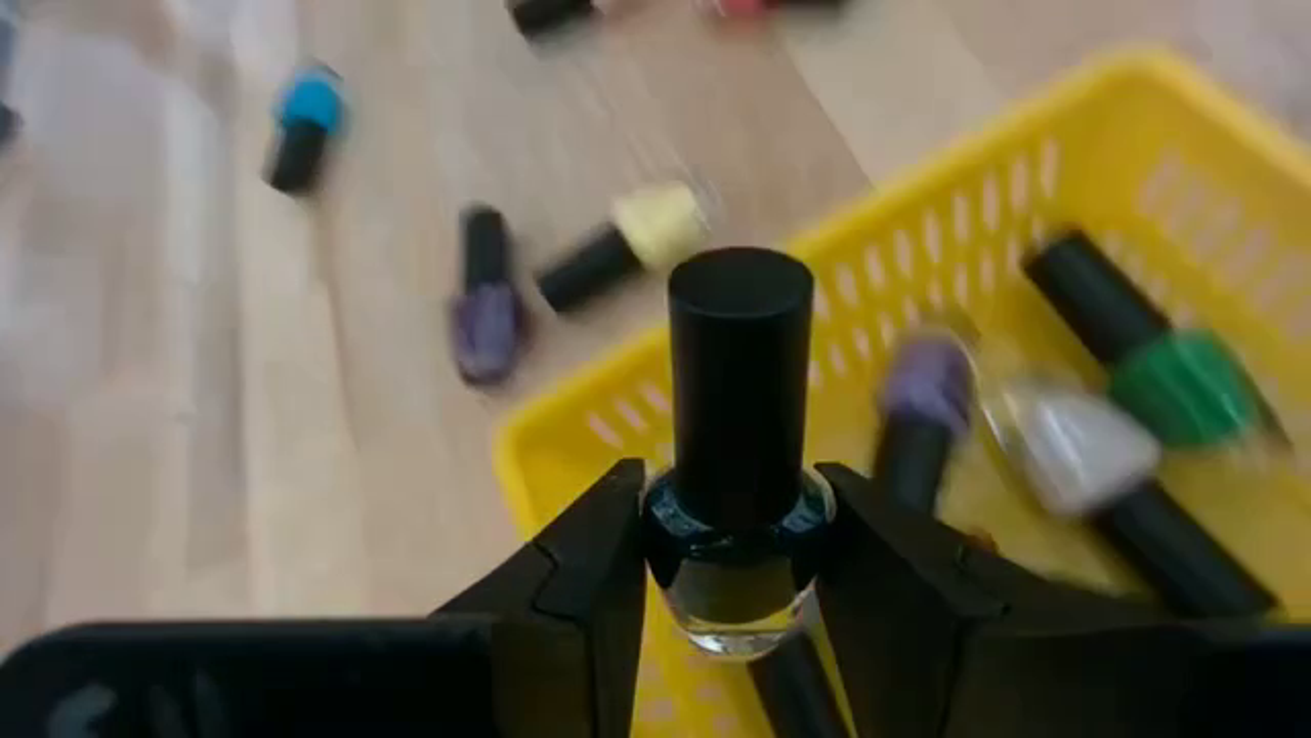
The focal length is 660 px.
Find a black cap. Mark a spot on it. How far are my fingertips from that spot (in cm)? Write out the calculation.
Where the fingertips would meet: pixel (724, 484), depth: about 10.9 cm
Black cap: pixel (740, 288), depth: about 7.1 cm
Forward = object depth - fingertip depth = 7.1 - 10.9 = -3.8 cm
Right of the fingertips: about -0.2 cm
Down from the fingertips: about -2.8 cm
Straight-line distance = sqrt(forward^2 + right^2 + down^2) = sqrt((-3.8)^2 + (-0.2)^2 + (-2.8)^2) = 4.7 cm
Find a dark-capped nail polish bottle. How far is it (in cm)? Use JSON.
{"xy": [734, 505], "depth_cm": 8.0}
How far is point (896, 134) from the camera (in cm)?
20.0
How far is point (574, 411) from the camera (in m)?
0.143
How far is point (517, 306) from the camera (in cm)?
21.3
